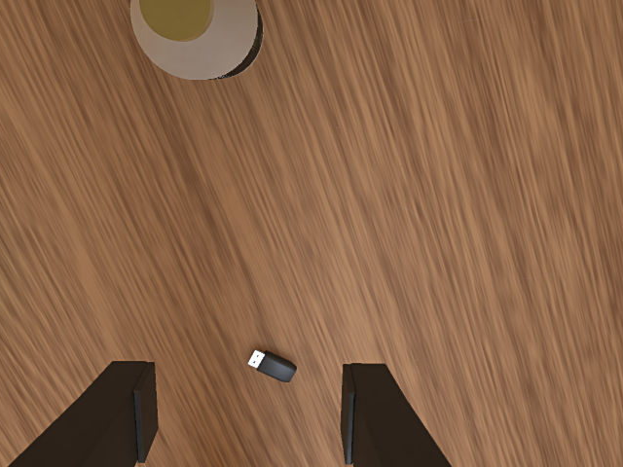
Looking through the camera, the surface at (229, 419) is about 48 cm away.
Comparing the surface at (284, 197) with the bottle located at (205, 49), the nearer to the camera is the bottle located at (205, 49).
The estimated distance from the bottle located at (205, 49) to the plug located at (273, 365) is 28 cm.
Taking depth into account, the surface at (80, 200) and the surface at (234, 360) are 18 cm apart.
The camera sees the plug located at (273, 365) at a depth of 45 cm.
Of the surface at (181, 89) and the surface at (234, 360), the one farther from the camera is the surface at (234, 360).
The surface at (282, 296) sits 45 cm from the camera.
